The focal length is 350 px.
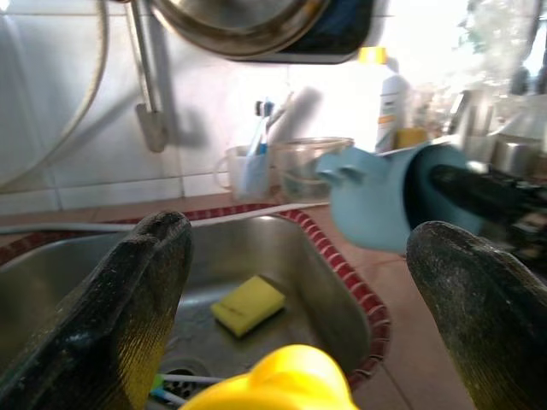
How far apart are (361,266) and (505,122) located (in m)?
0.43

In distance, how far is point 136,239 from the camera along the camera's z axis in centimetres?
7.8

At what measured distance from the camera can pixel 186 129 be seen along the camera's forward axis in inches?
21.92

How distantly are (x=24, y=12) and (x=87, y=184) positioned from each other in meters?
0.24

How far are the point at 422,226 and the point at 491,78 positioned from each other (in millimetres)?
553

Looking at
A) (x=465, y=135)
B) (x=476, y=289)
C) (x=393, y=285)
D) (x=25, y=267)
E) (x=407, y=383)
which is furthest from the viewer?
(x=465, y=135)

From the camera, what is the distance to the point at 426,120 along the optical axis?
0.61 metres

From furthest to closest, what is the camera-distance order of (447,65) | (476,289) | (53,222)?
(447,65)
(53,222)
(476,289)

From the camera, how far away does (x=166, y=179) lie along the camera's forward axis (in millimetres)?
577

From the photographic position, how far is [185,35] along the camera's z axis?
48.4 centimetres

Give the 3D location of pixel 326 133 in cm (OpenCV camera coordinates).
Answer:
(8.7, -12.9, 62.7)

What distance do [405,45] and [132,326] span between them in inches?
26.84

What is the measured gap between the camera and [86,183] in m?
0.54

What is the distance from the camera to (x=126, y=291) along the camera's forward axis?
63 millimetres

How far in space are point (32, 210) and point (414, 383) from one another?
580 mm

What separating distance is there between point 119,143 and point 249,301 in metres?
0.32

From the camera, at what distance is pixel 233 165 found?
541mm

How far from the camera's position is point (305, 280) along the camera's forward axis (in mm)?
502

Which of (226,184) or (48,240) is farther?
(226,184)

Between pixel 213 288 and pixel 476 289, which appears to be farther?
pixel 213 288

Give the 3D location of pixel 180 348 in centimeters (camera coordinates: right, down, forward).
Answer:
(-14.0, 20.7, 48.6)

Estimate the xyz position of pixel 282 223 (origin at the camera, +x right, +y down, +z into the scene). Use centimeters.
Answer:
(0.6, 3.1, 53.2)

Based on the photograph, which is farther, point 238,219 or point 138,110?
point 238,219
